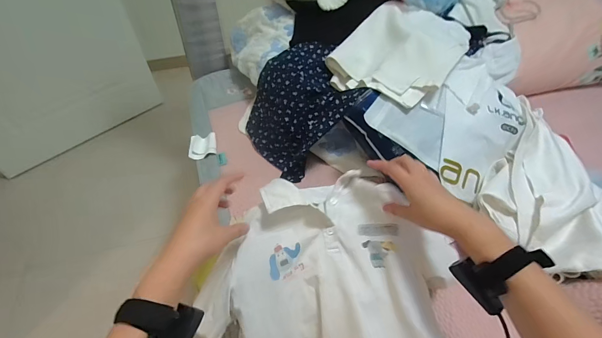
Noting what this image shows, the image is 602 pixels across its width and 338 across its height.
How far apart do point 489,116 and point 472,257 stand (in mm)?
331

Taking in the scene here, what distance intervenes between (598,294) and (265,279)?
0.493 m

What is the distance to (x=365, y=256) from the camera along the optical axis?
0.475m

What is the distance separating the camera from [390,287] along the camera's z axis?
1.488ft

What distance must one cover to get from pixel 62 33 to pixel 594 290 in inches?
83.91

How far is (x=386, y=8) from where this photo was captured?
0.705 meters

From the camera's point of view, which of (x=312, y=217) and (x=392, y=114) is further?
(x=392, y=114)

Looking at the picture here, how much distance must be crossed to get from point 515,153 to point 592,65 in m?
0.410

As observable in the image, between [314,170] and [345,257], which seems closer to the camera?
[345,257]

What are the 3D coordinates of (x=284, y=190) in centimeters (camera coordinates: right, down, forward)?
(-2.4, 3.2, 45.9)

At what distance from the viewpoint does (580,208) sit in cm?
52.1

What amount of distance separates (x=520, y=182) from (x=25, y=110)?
6.543 ft

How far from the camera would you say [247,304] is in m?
0.414

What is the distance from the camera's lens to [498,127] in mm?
585

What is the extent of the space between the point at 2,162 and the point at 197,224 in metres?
1.693

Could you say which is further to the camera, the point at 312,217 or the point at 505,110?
the point at 505,110

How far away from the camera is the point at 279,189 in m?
0.462

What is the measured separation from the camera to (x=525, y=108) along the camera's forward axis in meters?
0.624

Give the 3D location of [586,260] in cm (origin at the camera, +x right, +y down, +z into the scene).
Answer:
(43.5, 14.0, 46.8)

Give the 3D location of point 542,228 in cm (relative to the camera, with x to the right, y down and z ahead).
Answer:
(41.0, 10.1, 52.0)

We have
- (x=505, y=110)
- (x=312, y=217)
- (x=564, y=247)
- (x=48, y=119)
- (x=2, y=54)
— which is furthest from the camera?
(x=48, y=119)

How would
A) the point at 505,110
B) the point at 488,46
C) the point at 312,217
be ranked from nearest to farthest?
the point at 312,217, the point at 505,110, the point at 488,46

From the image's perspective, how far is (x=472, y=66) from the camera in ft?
2.055
